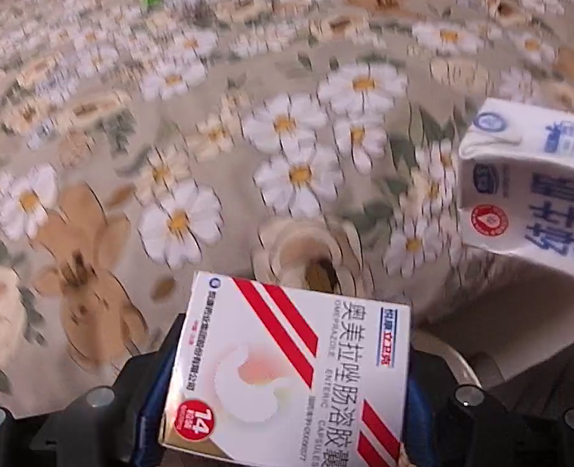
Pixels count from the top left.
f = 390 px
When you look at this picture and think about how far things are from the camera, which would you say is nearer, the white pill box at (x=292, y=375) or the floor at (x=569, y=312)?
When the white pill box at (x=292, y=375) and the floor at (x=569, y=312) are compared by distance to the camera, the closer is the white pill box.
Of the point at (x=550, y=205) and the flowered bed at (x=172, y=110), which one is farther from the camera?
Between the point at (x=550, y=205) and the flowered bed at (x=172, y=110), the one that lies farther from the camera is the flowered bed at (x=172, y=110).
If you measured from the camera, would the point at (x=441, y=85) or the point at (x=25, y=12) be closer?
The point at (x=441, y=85) and the point at (x=25, y=12) differ in depth, and the closer of them is the point at (x=441, y=85).
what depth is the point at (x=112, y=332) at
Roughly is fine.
Looking through the camera, the point at (x=112, y=332) is about 10in away.
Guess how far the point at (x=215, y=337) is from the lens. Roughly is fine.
The picture puts the point at (x=215, y=337) at a depth of 3in.
